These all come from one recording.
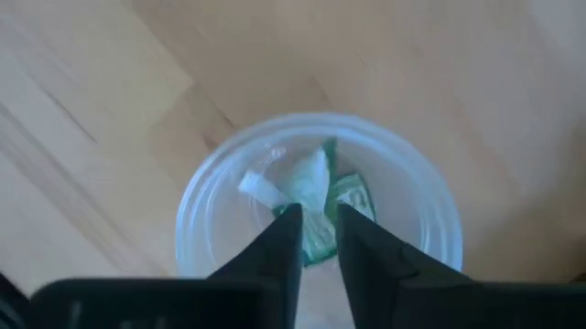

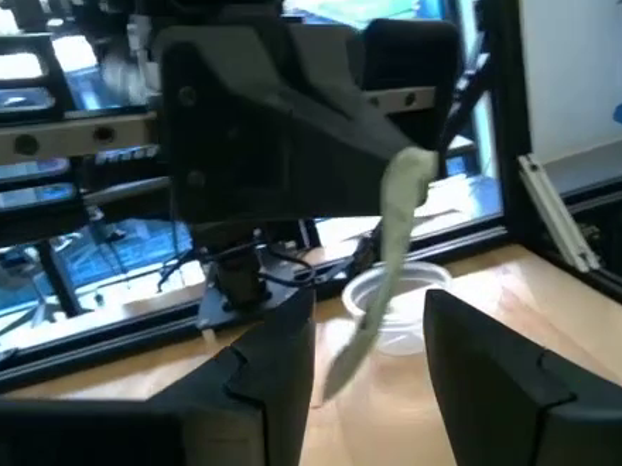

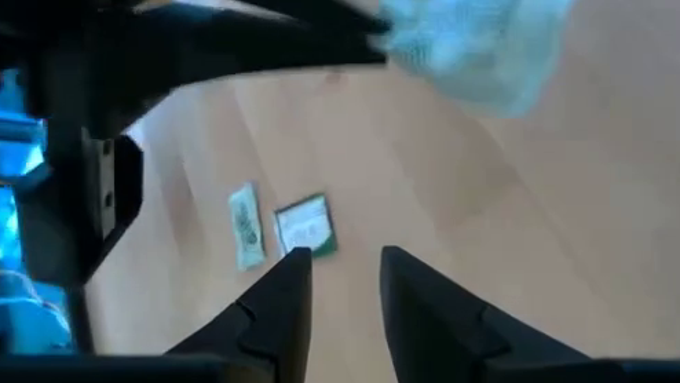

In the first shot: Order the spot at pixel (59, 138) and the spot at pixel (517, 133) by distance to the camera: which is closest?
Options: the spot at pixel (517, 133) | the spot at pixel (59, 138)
the spot at pixel (517, 133)
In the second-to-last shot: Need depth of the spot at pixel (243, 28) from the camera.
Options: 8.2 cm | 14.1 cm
14.1 cm
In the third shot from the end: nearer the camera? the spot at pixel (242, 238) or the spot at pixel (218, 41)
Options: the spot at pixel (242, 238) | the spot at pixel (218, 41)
the spot at pixel (218, 41)
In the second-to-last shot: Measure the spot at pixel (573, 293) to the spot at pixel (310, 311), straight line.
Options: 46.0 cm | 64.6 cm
46.0 cm
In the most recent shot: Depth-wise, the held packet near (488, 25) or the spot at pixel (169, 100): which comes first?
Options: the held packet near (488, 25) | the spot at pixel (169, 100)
the held packet near (488, 25)
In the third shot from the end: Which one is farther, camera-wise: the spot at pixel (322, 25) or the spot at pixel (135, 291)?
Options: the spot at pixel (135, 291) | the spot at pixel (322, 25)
the spot at pixel (322, 25)
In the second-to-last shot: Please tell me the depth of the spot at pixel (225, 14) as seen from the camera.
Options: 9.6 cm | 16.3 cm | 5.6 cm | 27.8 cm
16.3 cm
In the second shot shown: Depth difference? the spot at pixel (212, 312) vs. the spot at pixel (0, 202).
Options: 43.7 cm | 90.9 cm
43.7 cm
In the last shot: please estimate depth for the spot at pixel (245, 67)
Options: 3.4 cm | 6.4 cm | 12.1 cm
12.1 cm
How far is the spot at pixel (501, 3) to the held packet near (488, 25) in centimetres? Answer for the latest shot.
0.5 cm
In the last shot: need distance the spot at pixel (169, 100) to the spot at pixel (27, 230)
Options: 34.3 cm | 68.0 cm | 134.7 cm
34.3 cm
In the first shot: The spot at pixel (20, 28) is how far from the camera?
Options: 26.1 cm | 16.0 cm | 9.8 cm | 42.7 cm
16.0 cm
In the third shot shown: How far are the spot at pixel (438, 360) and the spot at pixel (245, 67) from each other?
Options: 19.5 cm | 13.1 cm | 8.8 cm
8.8 cm
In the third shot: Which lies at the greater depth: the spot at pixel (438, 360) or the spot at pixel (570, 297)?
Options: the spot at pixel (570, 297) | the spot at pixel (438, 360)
the spot at pixel (570, 297)
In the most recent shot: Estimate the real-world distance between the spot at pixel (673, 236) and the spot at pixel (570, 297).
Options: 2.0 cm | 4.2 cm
4.2 cm
